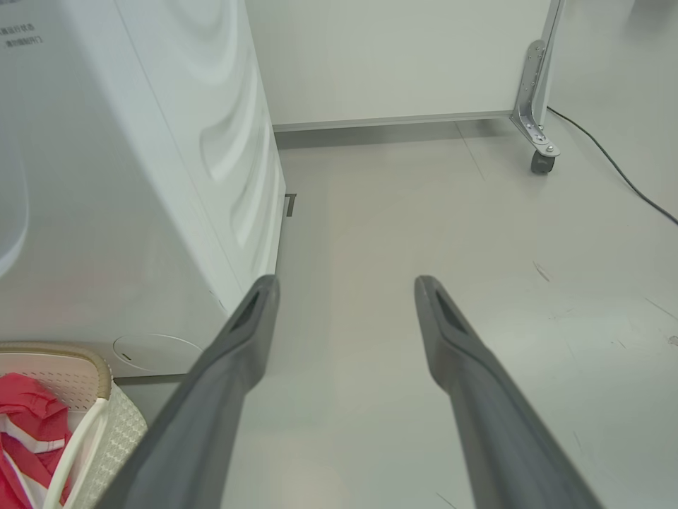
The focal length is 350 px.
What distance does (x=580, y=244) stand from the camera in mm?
612

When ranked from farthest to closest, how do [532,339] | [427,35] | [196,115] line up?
[427,35] → [532,339] → [196,115]

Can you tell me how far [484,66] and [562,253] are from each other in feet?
1.45

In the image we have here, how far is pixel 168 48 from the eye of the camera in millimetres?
282

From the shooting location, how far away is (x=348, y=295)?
0.57m

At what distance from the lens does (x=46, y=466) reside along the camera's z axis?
35.0 cm

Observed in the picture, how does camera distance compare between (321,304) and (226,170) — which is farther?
(321,304)

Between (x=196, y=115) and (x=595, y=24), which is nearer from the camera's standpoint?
(x=196, y=115)

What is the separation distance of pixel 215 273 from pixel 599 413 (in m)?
0.48

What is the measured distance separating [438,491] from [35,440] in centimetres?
45.6

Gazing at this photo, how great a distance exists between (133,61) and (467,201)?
63.7cm

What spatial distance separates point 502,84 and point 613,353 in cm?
61.5

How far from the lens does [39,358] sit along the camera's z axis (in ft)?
1.16

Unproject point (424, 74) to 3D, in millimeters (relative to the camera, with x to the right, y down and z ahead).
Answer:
(187, -391, 785)

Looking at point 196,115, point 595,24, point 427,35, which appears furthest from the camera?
point 595,24

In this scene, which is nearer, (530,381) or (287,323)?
(530,381)

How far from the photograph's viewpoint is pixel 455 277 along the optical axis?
1.899ft

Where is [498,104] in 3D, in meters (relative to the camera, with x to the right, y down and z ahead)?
(0.368, -0.347, 0.828)

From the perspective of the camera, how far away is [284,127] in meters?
0.87

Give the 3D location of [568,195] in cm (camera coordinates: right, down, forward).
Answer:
(46.7, -12.0, 71.6)

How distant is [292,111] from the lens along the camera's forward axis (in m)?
0.84

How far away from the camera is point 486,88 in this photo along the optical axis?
2.631 ft

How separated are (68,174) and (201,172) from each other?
0.366 feet
